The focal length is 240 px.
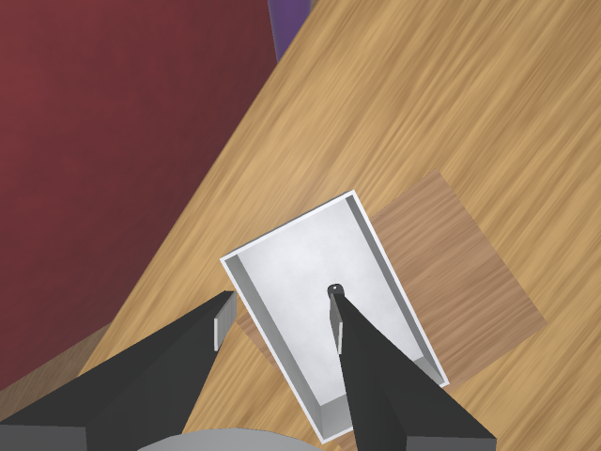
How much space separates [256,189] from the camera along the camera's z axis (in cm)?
26.8

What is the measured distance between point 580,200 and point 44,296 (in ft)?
3.505

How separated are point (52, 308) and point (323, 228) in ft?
2.879

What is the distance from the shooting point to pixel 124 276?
3.177 feet

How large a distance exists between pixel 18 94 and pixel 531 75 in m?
0.650

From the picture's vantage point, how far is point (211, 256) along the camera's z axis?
274mm

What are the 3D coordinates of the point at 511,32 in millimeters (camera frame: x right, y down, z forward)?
(221, -203, 255)

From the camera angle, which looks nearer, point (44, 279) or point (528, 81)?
point (528, 81)

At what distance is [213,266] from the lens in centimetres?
27.5

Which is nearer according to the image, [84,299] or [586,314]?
[586,314]

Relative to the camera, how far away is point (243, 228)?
0.272 m

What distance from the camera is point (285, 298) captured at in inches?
10.84

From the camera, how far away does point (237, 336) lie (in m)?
0.283

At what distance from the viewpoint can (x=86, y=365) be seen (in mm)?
285

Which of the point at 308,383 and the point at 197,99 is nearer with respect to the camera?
the point at 308,383

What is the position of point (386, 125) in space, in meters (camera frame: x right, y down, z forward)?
(0.093, -0.108, 0.262)

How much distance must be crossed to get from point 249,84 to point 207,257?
0.872 meters
